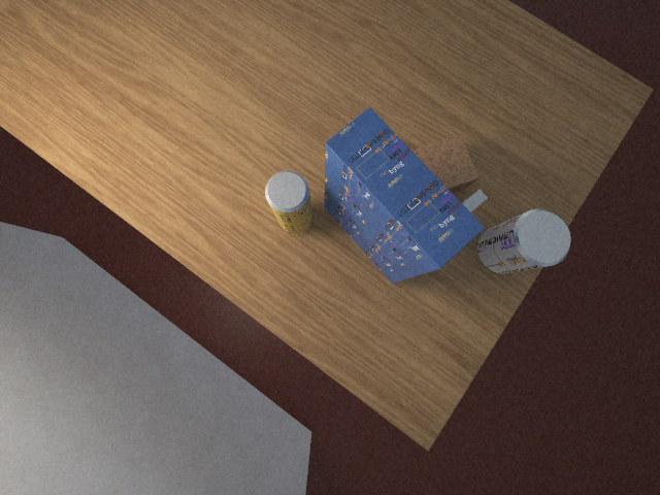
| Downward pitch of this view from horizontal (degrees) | 81 deg |
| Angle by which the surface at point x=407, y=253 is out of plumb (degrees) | 0 deg |
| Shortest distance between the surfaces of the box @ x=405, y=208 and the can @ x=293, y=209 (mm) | 21 mm |
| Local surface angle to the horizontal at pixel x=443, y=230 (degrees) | 0 deg |
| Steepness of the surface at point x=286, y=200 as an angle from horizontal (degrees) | 0 deg |
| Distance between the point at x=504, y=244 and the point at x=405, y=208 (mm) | 215 mm |
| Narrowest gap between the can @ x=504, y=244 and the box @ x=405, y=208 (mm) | 91 mm |
